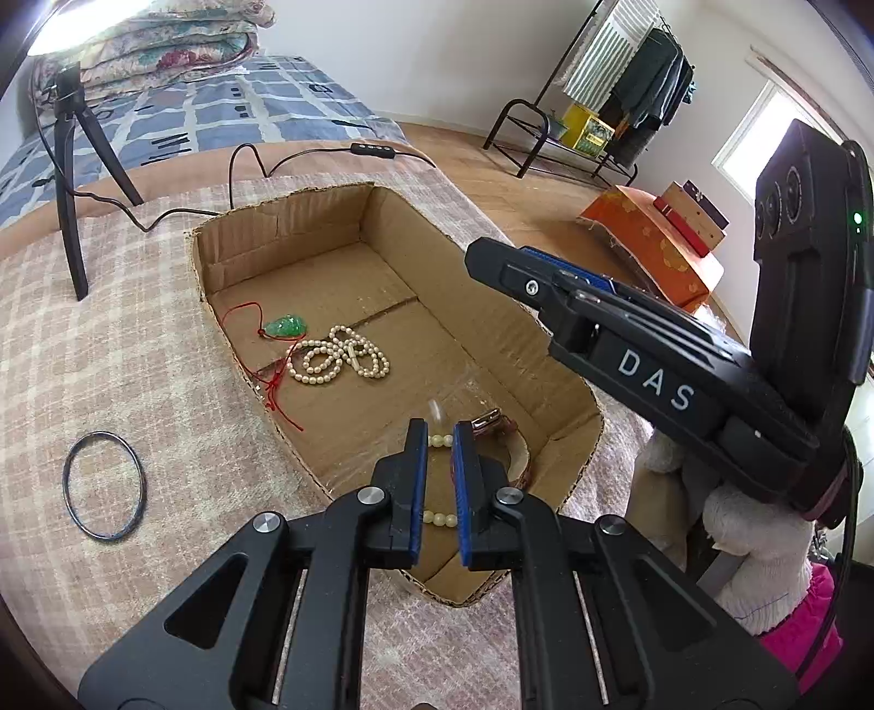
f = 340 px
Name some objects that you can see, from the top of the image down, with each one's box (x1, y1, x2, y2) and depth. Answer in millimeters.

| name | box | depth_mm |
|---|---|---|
| yellow box | [561, 103, 615, 157] | 1607 |
| brown box | [663, 182, 725, 250] | 1290 |
| cardboard box | [192, 184, 603, 606] | 281 |
| orange tablecloth | [582, 187, 724, 312] | 1144 |
| green jade pendant | [264, 315, 307, 338] | 212 |
| pearl necklace | [286, 325, 390, 385] | 217 |
| brown wristwatch | [471, 409, 530, 489] | 206 |
| pearl necklace | [422, 435, 458, 528] | 175 |

